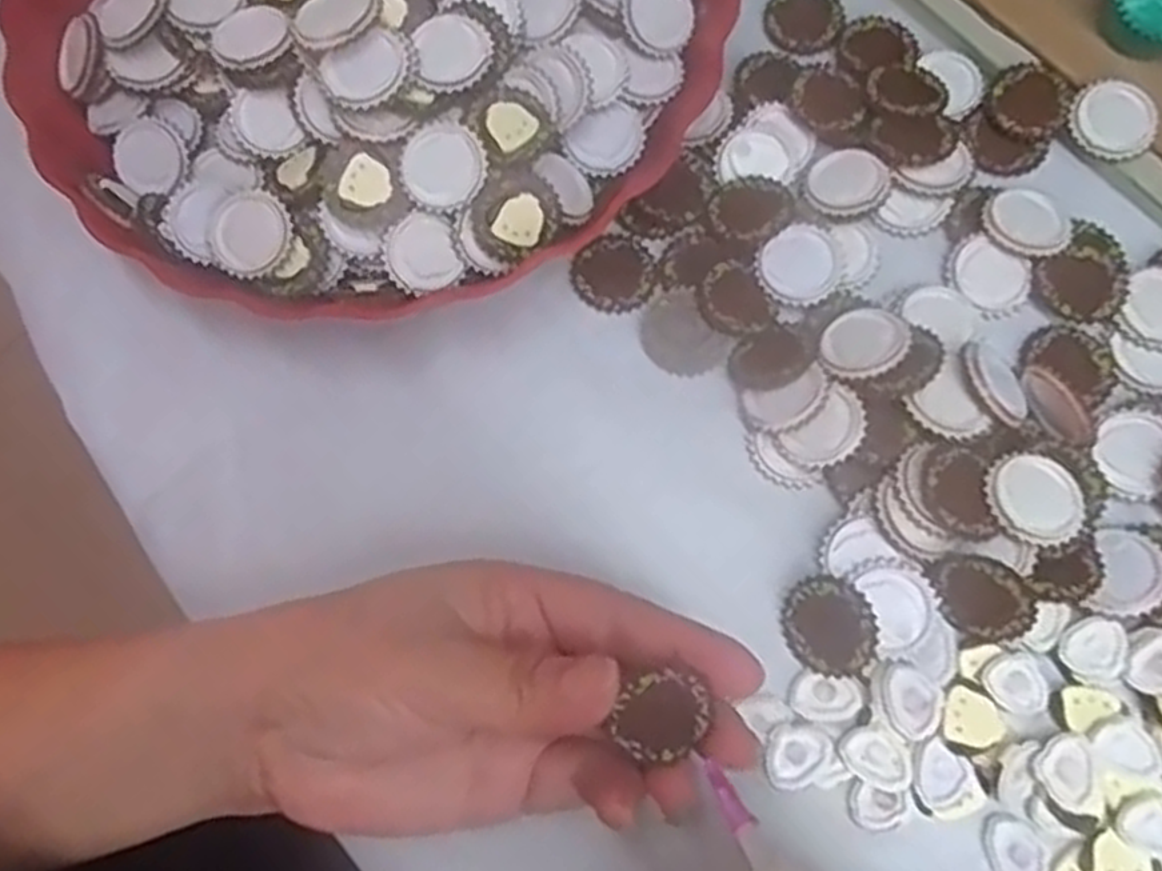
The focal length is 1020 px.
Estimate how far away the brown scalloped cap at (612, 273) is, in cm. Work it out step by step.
Endpoints: (569, 274), (655, 274)
Real size ≈ 2.9 cm
Size in the image = 655 - 569 = 86 px
Depth = focal length × real size / size in the image = 1020 × 2.9 / 86 = 34.4 cm
